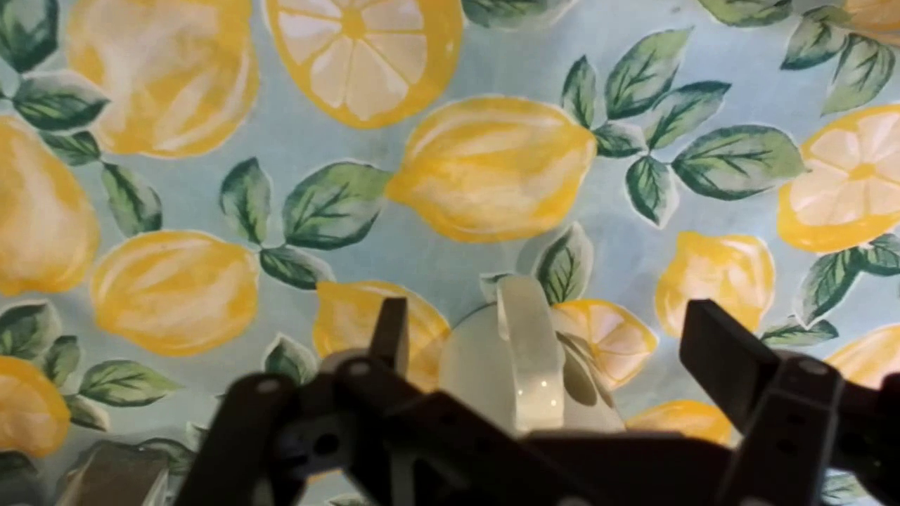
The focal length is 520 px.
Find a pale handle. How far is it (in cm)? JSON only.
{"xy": [523, 310], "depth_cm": 19.4}
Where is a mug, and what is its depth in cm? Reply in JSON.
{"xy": [523, 394], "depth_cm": 18.2}
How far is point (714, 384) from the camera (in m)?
0.143
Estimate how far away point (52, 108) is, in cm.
20.8
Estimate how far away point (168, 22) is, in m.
0.193
